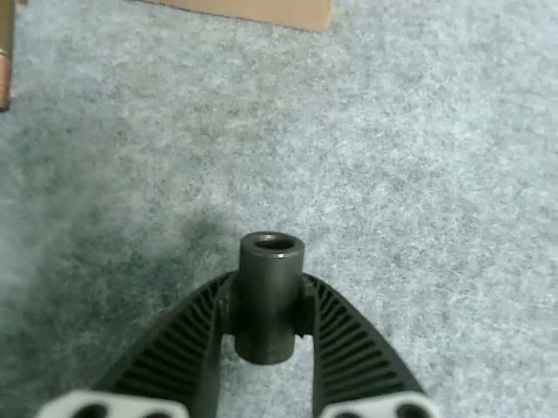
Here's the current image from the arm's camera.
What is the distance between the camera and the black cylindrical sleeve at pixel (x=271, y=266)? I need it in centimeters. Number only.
11
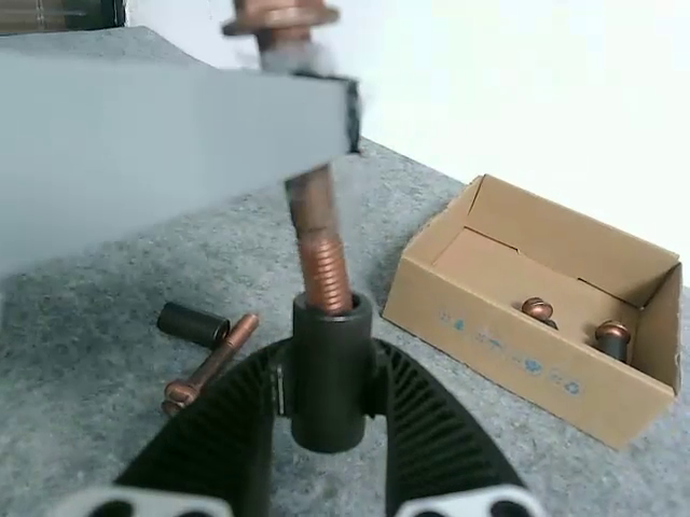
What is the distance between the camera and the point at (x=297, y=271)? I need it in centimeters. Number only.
33
